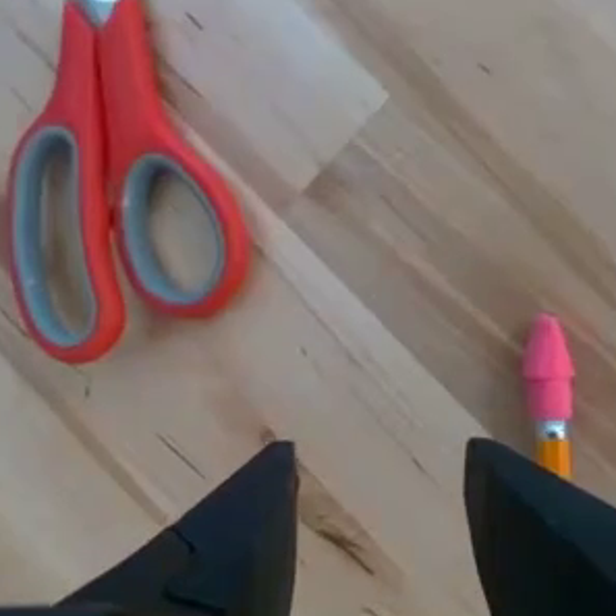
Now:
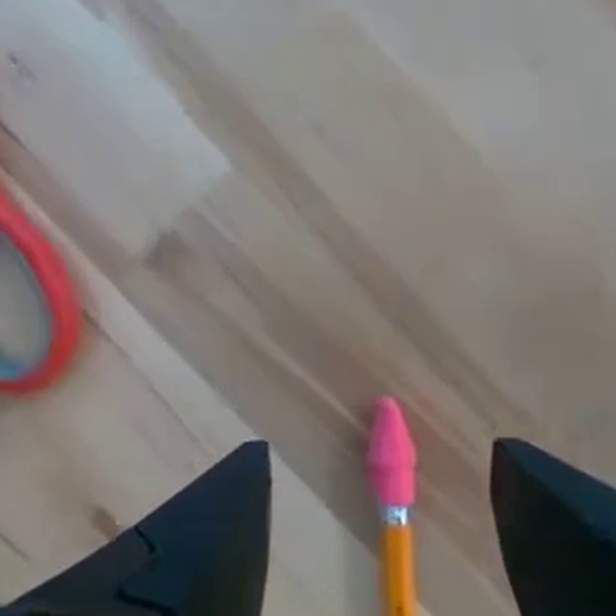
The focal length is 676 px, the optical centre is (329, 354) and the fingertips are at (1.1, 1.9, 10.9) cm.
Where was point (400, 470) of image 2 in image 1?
[557, 385]
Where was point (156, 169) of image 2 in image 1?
[317, 107]
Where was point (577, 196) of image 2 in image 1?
out of view
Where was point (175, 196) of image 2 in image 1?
[335, 130]
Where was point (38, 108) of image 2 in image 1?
[209, 57]
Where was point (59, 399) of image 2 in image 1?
[231, 321]
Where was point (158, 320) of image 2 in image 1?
[320, 248]
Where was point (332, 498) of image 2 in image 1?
[487, 416]
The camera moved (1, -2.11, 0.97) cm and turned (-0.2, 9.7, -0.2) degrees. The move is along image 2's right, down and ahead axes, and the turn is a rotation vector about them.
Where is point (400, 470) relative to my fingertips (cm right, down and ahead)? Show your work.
Same point in image 1: (557, 385)
Lens distortion: small
Corrected for the turn = (557, 385) rotated by (0.2, -9.7, 0.2) degrees = (435, 382)
Disparity in y = 382 - 470 = -88 px
Pixels from centre = 382 - 354 = 28 px
Depth = (focal length · move down - pixels from centre · move ahead) / disparity = (676 · (-2.11) - 28 · 0.97) / (-88) = (-1426.36 - 27.16) / (-88) = -1453.52 / (-88) = 16.5 cm
Right of the camera = (x - centre x) · depth / focal length = (400 - 329) · 16.5 / 676 = 1.7 cm
Down from the camera = (y - centre y) · depth / focal length = (470 - 354) · 16.5 / 676 = 2.8 cm
From the fingertips = (right, down, depth) - fingertips = (1.7, 2.8, 16.5) - (1.1, 1.9, 10.9) = (0.6, 0.9, 5.6) cm
Between the fingers? no
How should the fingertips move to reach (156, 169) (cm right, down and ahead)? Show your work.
Same point in image 1: (317, 107)
Lens distortion: small
Corrected for the turn = (317, 107) rotated by (0.2, -9.7, 0.2) degrees = (202, 100)
Disparity in y = 100 - 169 = -69 px
Pixels from centre = 100 - 354 = -254 px
Depth = (focal length · move down - pixels from centre · move ahead) / disparity = (676 · (-2.11) - (-254) · 0.97) / (-69) = (-1426.36 - (-246.38)) / (-69) = -1179.98 / (-69) = 17.1 cm
Right of the camera = (x - centre x) · depth / focal length = (156 - 329) · 17.1 / 676 = -4.4 cm
Down from the camera = (y - centre y) · depth / focal length = (169 - 354) · 17.1 / 676 = -4.7 cm
From the fingertips = (right, down, depth) - fingertips = (-4.4, -4.7, 17.1) - (1.1, 1.9, 10.9) = (-5.5, -6.6, 6.2) cm
Between the fingers? no
